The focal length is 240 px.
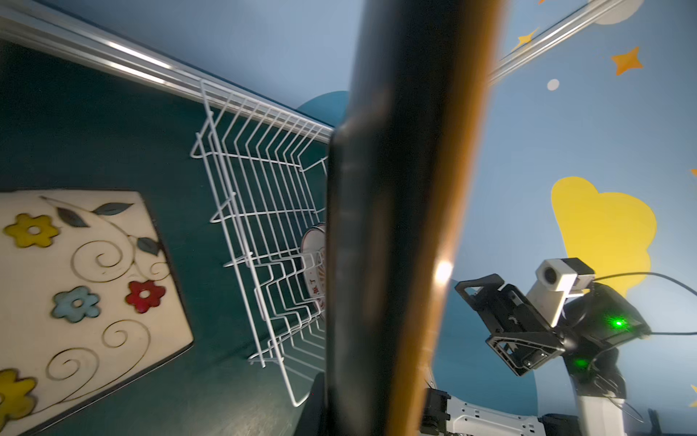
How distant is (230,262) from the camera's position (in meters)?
0.418

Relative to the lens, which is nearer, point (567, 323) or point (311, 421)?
point (311, 421)

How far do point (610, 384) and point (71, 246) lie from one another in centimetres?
72.3

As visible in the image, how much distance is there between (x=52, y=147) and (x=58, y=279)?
0.153m

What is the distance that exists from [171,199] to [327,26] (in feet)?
1.194

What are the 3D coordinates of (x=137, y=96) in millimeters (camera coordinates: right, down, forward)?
(-312, -207, 371)

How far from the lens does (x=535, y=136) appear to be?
2.310ft

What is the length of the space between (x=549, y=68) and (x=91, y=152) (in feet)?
3.330

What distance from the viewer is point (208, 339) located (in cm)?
36.4

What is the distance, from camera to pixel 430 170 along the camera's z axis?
0.052 metres

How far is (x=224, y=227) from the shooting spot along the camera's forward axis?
421 millimetres

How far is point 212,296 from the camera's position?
0.384 metres

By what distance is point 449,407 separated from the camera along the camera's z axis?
0.613m

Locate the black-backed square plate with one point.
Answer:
(396, 226)

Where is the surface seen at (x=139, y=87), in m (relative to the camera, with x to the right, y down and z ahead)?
(-0.313, -0.222, 0.374)

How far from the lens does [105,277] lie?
277 mm

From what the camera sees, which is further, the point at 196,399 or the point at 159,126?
the point at 159,126

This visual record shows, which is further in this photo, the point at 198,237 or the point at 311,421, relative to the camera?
the point at 198,237
